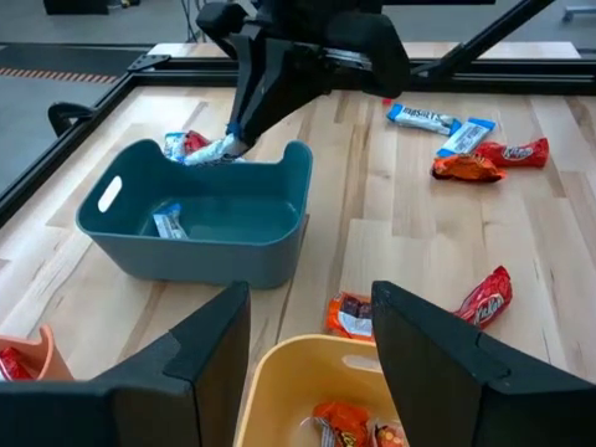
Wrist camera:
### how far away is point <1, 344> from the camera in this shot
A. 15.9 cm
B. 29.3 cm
B.

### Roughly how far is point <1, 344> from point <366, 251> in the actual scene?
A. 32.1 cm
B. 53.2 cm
A.

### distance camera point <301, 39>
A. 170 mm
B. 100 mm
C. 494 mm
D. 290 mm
D.

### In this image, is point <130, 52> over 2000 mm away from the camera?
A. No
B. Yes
B.

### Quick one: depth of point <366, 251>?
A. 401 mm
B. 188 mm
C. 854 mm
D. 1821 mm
A.

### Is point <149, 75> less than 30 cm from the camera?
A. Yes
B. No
B.

